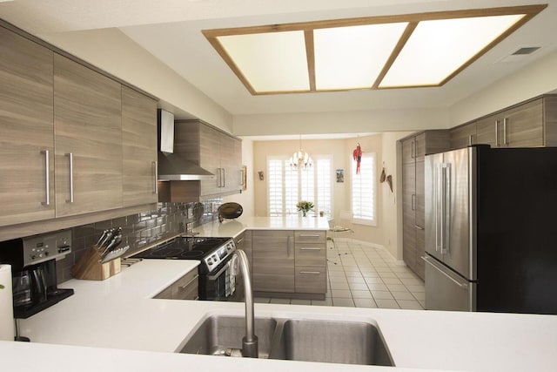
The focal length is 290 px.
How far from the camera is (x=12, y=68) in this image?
42.9 inches

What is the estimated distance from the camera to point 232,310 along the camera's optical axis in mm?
1339

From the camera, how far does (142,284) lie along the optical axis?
1761 mm

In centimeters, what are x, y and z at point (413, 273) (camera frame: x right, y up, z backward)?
(213, -138, -454)

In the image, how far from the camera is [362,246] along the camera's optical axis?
20.9 feet

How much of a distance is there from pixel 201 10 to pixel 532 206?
2527 mm

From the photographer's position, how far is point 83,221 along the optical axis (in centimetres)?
145

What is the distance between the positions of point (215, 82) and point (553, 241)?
302cm

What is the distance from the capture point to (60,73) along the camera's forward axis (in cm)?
131

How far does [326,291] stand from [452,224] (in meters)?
1.97

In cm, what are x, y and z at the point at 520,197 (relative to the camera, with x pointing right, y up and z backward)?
(178, -8, -212)

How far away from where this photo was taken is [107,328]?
1.24 metres

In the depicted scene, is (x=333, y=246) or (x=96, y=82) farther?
(x=333, y=246)

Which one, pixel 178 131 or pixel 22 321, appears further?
pixel 178 131

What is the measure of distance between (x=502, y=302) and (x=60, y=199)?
288 centimetres

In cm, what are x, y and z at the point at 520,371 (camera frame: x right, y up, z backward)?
(73, -56, -87)

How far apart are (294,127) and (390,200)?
2.63 metres

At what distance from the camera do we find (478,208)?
6.99 feet

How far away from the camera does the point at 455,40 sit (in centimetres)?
198

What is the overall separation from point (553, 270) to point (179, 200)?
3.18m

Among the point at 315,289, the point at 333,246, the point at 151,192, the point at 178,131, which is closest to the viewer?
the point at 151,192

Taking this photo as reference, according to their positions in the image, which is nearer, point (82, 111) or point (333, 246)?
point (82, 111)

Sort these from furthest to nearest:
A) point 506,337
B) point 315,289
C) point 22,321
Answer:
point 315,289, point 22,321, point 506,337
